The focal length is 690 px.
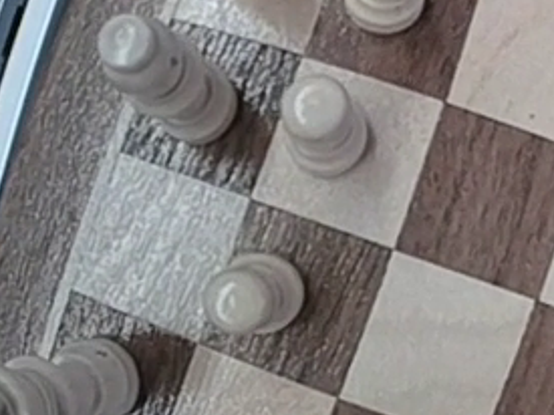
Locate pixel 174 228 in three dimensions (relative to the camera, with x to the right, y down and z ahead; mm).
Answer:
(-21, 4, 137)

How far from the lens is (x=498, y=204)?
128mm

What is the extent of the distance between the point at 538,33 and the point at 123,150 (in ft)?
0.291

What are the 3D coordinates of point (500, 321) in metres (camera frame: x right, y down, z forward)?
(0.043, 0.022, 0.126)

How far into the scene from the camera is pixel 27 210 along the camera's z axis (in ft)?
0.468

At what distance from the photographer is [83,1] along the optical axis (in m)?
0.146

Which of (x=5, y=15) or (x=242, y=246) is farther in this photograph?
(x=5, y=15)

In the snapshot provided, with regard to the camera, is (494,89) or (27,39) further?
(27,39)

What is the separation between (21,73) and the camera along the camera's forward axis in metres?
0.173

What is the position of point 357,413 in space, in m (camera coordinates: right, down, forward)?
(0.016, 0.040, 0.128)

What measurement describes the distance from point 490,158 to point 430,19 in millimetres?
31

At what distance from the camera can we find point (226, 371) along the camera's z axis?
13.3cm

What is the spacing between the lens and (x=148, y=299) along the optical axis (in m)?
0.137

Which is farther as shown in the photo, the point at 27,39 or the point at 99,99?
the point at 27,39

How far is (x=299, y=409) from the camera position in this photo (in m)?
0.130

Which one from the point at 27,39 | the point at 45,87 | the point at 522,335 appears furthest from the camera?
the point at 27,39

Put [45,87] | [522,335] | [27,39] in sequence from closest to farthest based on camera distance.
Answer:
[522,335] → [45,87] → [27,39]

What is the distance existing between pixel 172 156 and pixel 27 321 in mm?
48

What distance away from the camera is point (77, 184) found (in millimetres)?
141

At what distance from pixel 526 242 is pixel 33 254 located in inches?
4.00

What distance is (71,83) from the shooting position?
144 mm
